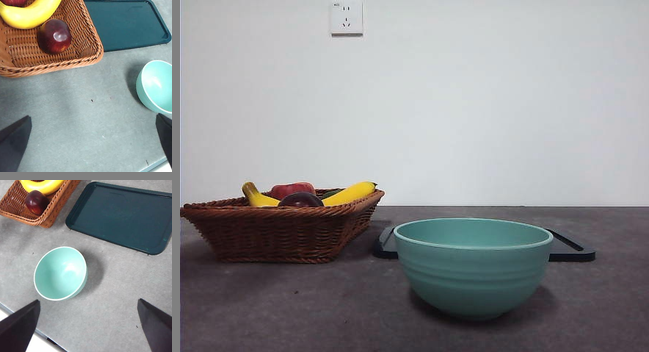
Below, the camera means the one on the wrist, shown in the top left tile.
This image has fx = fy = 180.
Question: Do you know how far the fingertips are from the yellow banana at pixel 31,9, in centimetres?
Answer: 29.4

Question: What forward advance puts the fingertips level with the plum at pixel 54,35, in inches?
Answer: 8.7

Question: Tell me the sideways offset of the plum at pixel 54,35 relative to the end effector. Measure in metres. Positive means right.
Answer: -0.072

